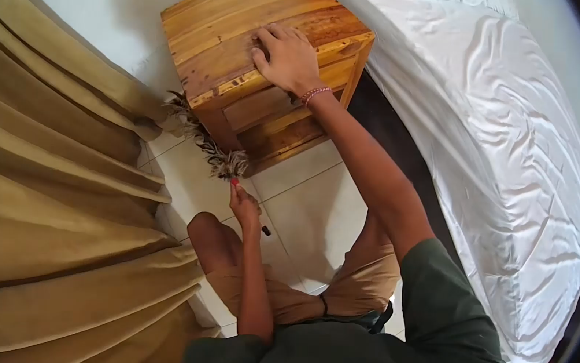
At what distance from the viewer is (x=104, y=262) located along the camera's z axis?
1.101ft

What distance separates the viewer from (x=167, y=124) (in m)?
0.89

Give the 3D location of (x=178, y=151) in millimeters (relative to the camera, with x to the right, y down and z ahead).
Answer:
(-483, -130, 893)

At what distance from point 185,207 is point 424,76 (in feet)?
3.01

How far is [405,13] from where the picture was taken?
399 millimetres

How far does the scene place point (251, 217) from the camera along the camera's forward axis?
1.672 ft

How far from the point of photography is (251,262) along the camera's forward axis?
1.547 ft

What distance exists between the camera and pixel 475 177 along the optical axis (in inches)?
14.98

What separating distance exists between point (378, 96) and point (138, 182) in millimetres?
841

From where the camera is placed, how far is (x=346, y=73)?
477mm

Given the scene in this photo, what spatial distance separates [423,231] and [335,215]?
23.85 inches

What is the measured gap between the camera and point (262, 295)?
1.484 ft

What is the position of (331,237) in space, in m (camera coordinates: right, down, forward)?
(0.163, 0.215, 0.842)

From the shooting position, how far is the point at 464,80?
360 mm

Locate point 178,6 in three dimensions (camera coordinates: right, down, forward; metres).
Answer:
(-0.277, -0.456, 0.396)

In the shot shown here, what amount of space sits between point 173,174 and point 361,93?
0.80 m
